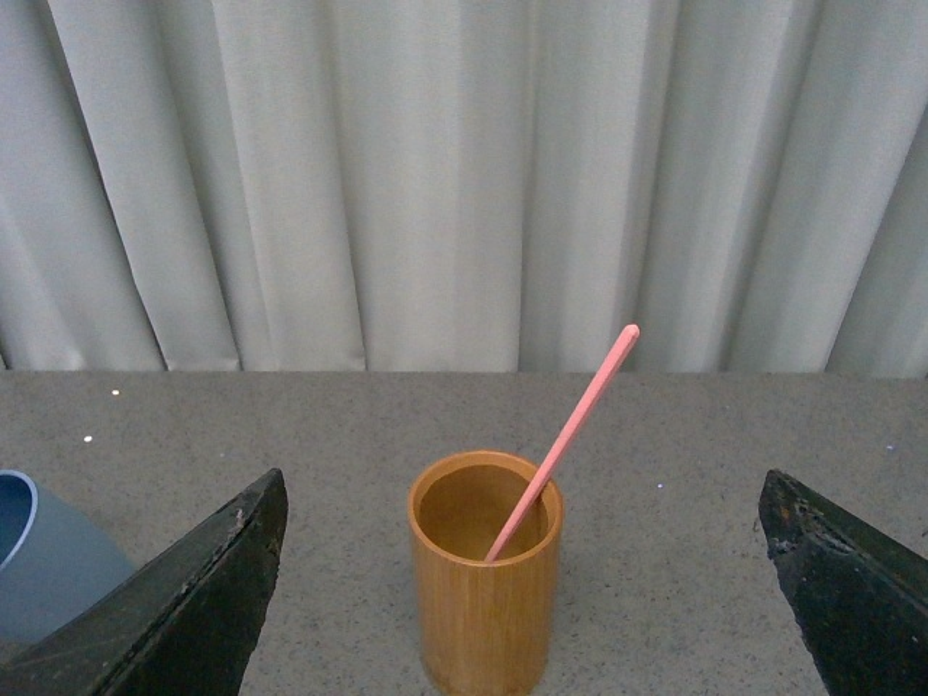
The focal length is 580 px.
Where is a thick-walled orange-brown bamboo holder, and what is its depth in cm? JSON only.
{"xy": [485, 612], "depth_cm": 28.3}
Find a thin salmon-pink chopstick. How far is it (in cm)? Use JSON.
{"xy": [630, 334], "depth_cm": 28.5}
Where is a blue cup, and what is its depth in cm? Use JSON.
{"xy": [60, 564], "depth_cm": 31.8}
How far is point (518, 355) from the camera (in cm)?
64.2
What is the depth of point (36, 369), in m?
0.654
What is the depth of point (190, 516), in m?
0.459
